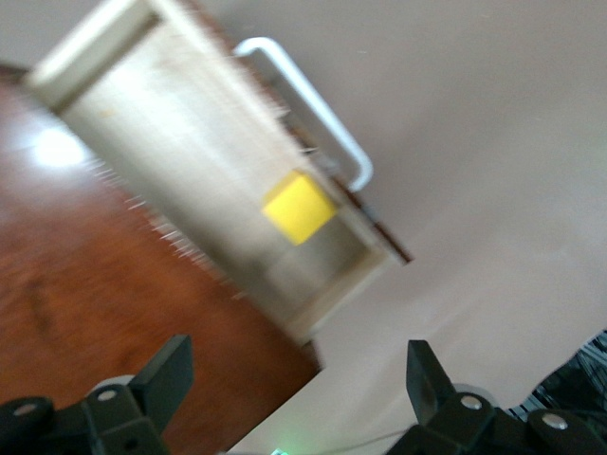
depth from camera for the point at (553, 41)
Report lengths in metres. It's roughly 0.509 m from the lens.
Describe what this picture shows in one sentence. A blurry wrist-camera view shows an open wooden drawer with a white handle and a yellow block inside, with black gripper fingers at the bottom of the frame.
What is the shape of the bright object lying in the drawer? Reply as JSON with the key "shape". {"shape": "cube"}
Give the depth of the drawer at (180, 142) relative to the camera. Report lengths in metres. Approximately 0.349 m.
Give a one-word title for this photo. Drawer
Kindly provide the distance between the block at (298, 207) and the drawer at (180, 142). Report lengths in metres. I'd say 0.128 m.
